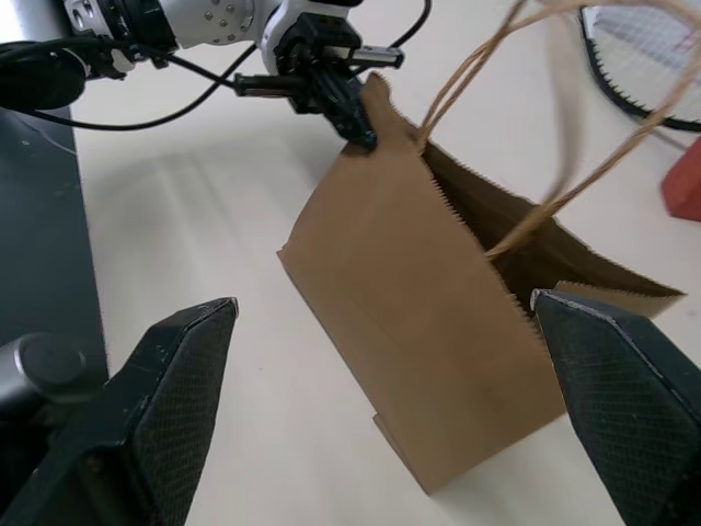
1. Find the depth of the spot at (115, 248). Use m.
0.328 m
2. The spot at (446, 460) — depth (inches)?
9.5 in
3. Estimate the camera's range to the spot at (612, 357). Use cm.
7.2 cm
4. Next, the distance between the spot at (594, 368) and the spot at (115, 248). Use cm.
33.4 cm
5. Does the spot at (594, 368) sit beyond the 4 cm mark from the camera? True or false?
true
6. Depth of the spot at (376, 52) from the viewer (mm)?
287 mm
